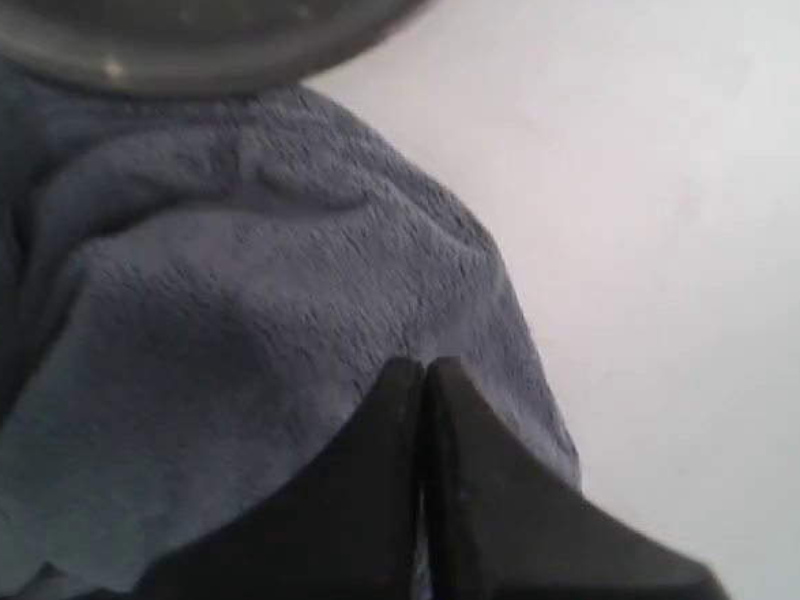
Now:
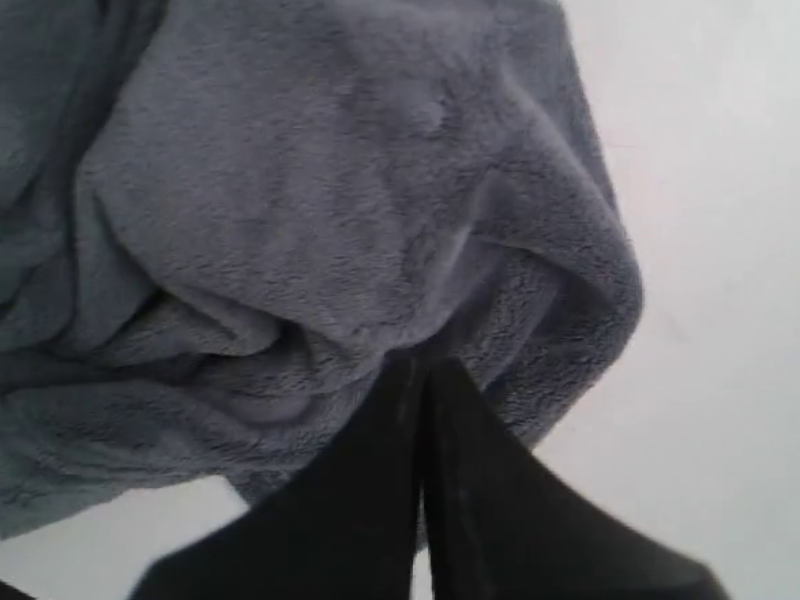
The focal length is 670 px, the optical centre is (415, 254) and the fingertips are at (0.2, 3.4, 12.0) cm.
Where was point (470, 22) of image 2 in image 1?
[392, 309]
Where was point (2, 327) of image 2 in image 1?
out of view
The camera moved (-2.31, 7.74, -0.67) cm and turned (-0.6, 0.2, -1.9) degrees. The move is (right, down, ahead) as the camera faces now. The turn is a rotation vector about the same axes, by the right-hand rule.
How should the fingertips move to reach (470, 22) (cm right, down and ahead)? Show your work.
Same point in image 1: (392, 309)
Lens distortion: small
Corrected for the turn = (392, 309) rotated by (0.6, -0.2, 1.9) degrees = (388, 301)
Shift in y = 301 - 22 = 279 px
Pixels from centre = 301 - 254 = 47 px
Depth = (focal length × move down - pixels from centre × move ahead) / shift = (670 × 7.74 - 47 × (-0.67)) / 279 = (5185.8 - (-31.49)) / 279 = 5217.29 / 279 = 18.7 cm
Right of the camera = (x - centre x) × depth / focal length = (470 - 415) × 18.7 / 670 = 1.5 cm
Down from the camera = (y - centre y) × depth / focal length = (22 - 254) × 18.7 / 670 = -6.5 cm
Offset = (right, down, depth) - fingertips = (1.5, -6.5, 18.7) - (0.2, 3.4, 12.0) = (1.3, -9.9, 6.7) cm
Between the fingers? no
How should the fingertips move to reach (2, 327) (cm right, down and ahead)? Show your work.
Same point in image 1: out of view, so can't triangulate
Estimated depth ≈ 22.2 cm
Right of the camera ≈ -13.5 cm
Down from the camera ≈ 2.4 cm
Offset = (right, down, depth) - fingertips = (-13.5, 2.4, 22.2) - (0.2, 3.4, 12.0) = (-13.7, -1.0, 10.2) cm
Between the fingers? no
